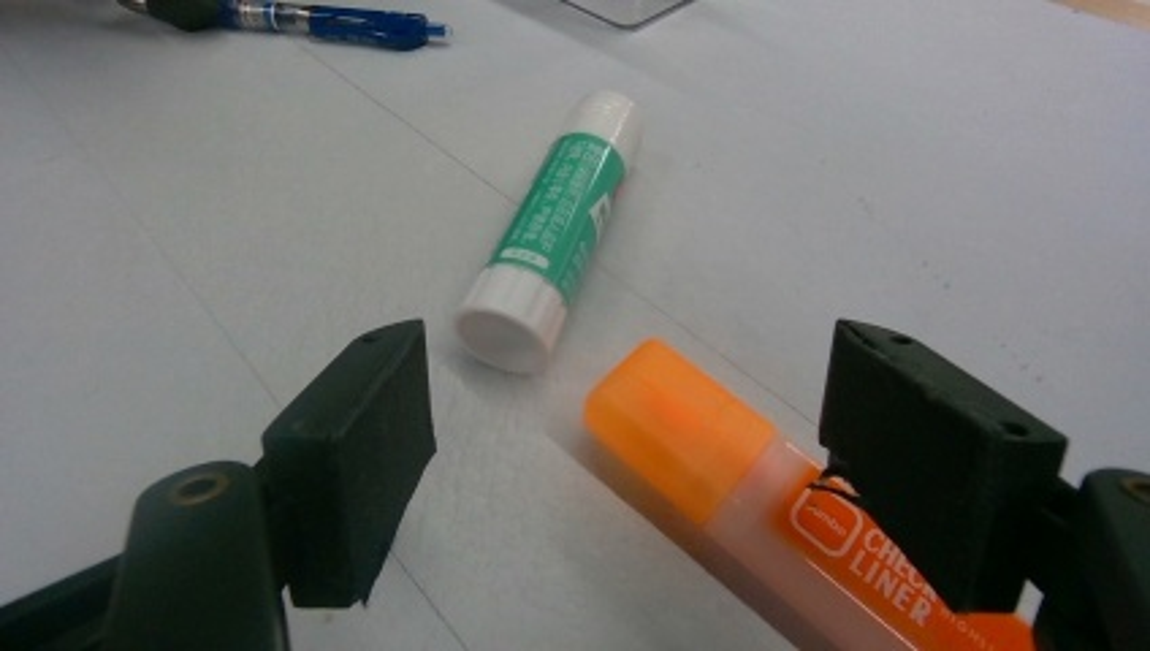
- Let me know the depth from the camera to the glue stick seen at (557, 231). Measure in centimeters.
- Somewhere near 15.1 cm.
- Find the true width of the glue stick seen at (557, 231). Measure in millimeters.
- Somewhere near 23 mm.
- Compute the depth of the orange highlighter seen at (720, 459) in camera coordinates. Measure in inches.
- Looks like 4.8 in.
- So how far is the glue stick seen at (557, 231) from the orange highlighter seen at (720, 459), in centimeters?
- About 6.9 cm, straight-line.
